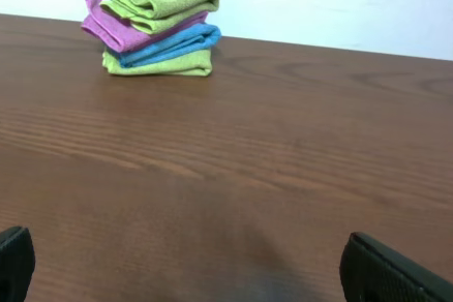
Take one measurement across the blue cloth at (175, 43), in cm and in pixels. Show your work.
Physical size ≈ 15.4 cm
Endpoints: (118, 59), (220, 31)
Apparent size = √((220 - 118)² + (59 - 31)²) = 106 px
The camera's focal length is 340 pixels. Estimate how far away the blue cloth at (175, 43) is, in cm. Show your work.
Distance = focal length × physical size / apparent size = 340 × 15.4 / 106 = 49.4 cm
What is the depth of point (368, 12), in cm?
57.5
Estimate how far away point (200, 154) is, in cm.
35.3
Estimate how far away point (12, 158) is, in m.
0.339
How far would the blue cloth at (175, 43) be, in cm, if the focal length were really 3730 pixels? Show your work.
Distance = focal length × physical size / apparent size = 3730 × 15.4 / 106 = 541.9 cm
